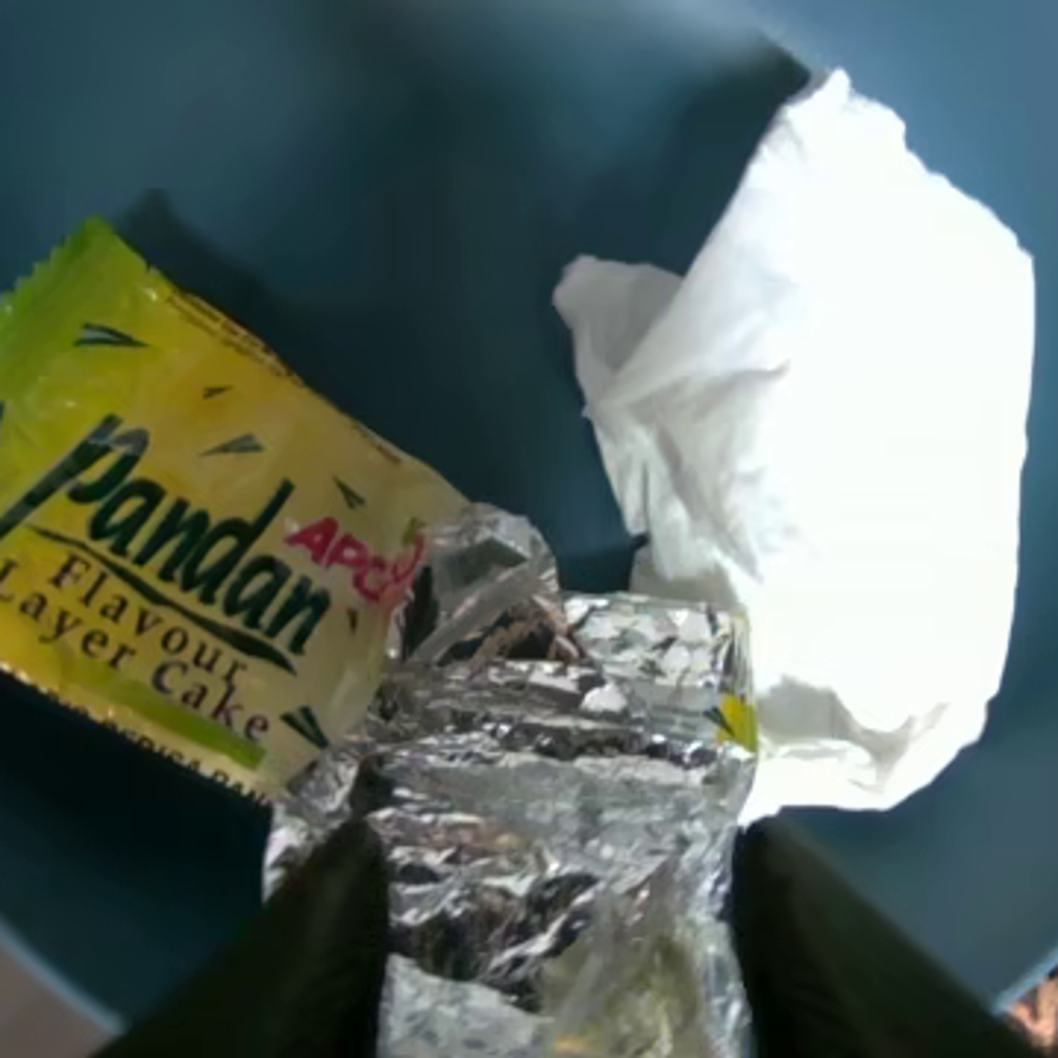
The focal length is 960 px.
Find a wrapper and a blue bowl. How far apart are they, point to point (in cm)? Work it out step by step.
Wrapper: at (107, 498), depth: about 12.3 cm
Blue bowl: at (362, 160), depth: about 16.2 cm
Offset in the image plane: about 6.4 cm
Depth offset = 16.2 - 12.3 = 3.9 cm
Straight-line distance = sqrt(offset in the image plane^2 + depth offset^2) = sqrt(6.4^2 + 3.9^2) = 7.5 cm
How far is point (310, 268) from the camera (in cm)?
15.9
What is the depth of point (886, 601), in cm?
15.1
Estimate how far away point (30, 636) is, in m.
0.114
